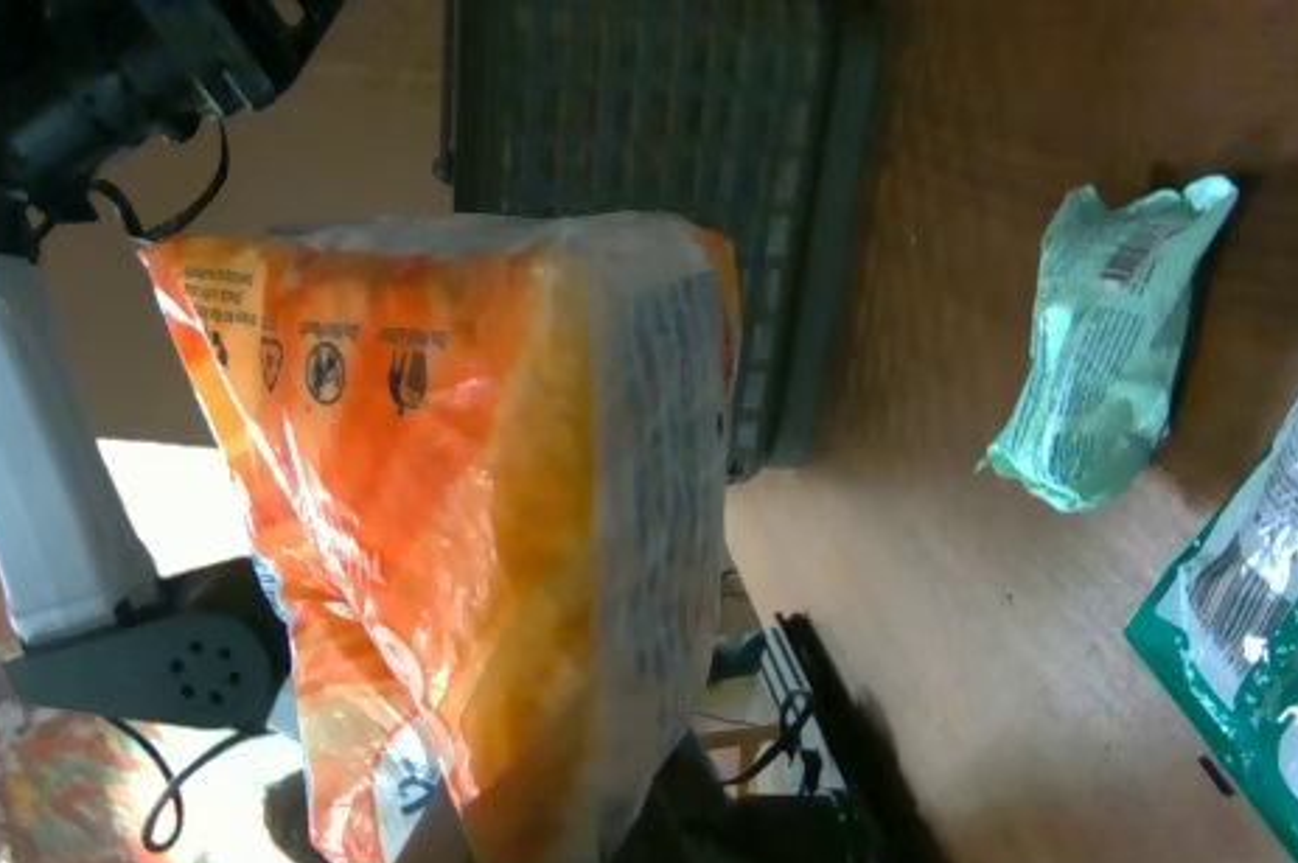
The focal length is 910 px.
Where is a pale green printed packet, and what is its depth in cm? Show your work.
Pixel: (1083, 432)
Endpoints: (1053, 505), (1146, 196)
Size in pixels = sqrt((1146 - 1053)**2 + (505 - 196)**2) = 323 px
True size ~ 11.5 cm
Distance from the camera = focal length * true size / size in pixels = 910 * 11.5 / 323 = 32.4 cm
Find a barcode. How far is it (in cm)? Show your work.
Pixel: (1237, 606)
Endpoints: (1207, 569), (1266, 640)
Size in pixels = sqrt((1266 - 1207)**2 + (640 - 569)**2) = 92 px
True size ~ 2.8 cm
Distance from the camera = focal length * true size / size in pixels = 910 * 2.8 / 92 = 27.7 cm
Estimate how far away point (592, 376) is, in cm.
6.6
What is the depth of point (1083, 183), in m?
0.386
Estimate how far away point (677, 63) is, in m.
0.569
